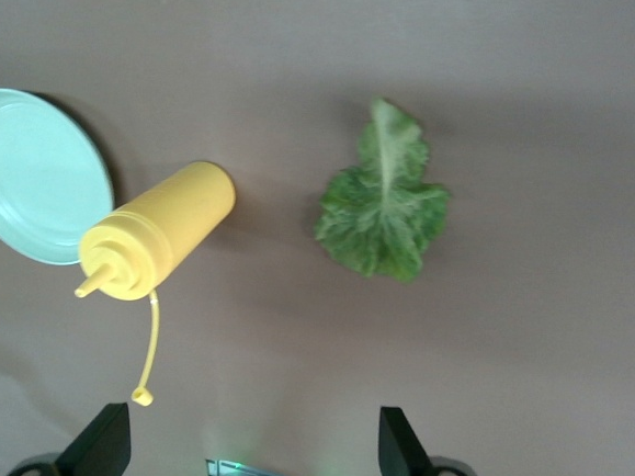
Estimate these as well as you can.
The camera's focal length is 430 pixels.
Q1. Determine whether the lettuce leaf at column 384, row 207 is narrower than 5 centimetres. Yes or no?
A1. no

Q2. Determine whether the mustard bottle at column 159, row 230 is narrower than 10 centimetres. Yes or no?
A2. yes

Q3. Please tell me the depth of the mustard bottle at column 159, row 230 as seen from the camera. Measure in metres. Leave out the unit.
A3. 0.308

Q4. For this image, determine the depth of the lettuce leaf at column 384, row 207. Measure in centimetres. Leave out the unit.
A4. 38.6

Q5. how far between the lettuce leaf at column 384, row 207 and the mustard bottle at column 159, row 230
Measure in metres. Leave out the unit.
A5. 0.199

